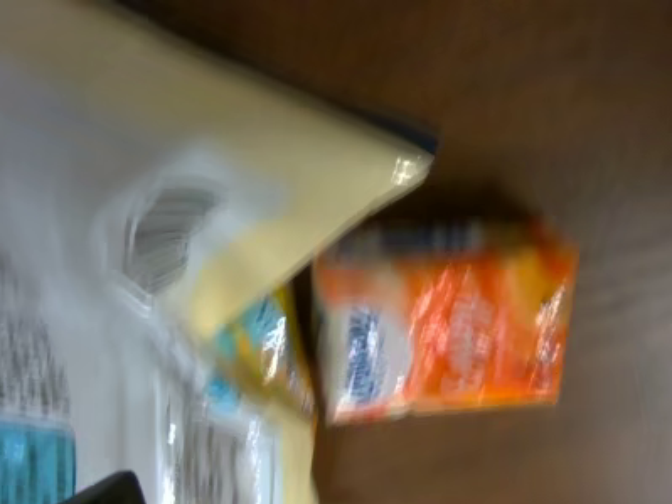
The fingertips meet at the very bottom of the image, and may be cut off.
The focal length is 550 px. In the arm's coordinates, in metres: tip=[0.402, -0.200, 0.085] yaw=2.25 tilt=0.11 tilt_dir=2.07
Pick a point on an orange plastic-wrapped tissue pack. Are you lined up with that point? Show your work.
Orange plastic-wrapped tissue pack: at (445, 295)
Spot straight below the gripper: (391, 323)
Error right in the picture ≈ 0.014 m
Error up in the picture ≈ 0.006 m
Picture right, in the arm's axes = (cos(yaw), sin(yaw)) = (cos(2.25), sin(2.25)) = (-0.628, 0.778)
Picture up, in the arm's axes = (-sin(yaw), cos(yaw)) = (-0.778, -0.628)
Move = error right × picture right + error up × picture up = 0.014 × (-0.628, 0.778) + 0.006 × (-0.778, -0.628) = (-0.013, 0.007) m
New position = tip + move = (0.402, -0.200) + (-0.013, 0.007) = (0.389, -0.193) m
Length of the move = √((-0.013)² + 0.007²) = 0.015 m
Lined up (within 0.02 m)? 0.015 < 0.02, so yes
